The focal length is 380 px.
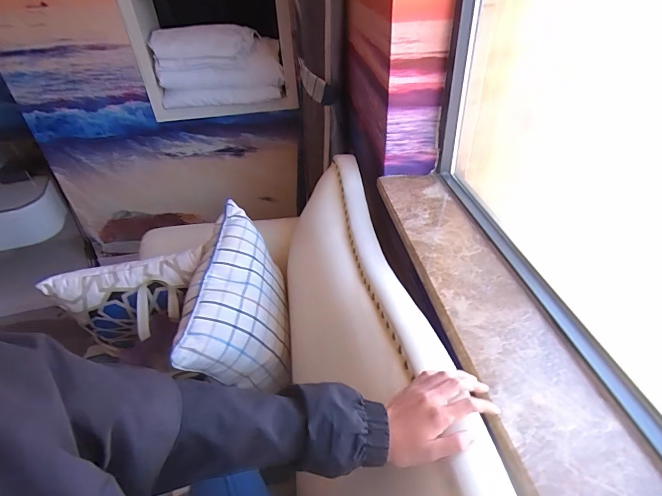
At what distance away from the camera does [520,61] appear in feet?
3.467

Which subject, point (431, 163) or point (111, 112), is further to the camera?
point (111, 112)

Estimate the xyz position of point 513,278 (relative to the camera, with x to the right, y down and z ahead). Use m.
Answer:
(0.338, 0.056, 0.714)

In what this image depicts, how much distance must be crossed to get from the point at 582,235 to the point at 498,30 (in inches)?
28.16

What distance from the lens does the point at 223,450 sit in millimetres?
385

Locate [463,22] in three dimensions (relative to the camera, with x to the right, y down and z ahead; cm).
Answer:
(26.9, -45.8, 78.1)

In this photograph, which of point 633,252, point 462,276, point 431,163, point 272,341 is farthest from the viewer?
point 633,252

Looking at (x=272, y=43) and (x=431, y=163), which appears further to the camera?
(x=272, y=43)

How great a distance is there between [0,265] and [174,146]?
3.190ft

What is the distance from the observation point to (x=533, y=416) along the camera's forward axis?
0.506 metres

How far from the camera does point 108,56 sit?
1514 mm

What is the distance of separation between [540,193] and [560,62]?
402mm

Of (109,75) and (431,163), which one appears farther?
(109,75)

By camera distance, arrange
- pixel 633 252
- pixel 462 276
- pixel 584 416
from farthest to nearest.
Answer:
pixel 633 252
pixel 462 276
pixel 584 416

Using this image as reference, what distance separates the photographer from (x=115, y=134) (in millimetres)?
1662

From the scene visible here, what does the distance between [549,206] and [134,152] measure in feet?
5.519

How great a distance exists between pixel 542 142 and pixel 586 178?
0.656ft

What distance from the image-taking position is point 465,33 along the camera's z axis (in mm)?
795

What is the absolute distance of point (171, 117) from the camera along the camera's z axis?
1634mm

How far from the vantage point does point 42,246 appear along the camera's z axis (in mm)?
1860

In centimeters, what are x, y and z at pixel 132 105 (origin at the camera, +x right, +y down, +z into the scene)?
(-83.2, -59.8, 161.1)

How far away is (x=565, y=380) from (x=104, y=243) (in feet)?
6.468

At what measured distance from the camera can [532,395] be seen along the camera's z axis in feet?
1.736
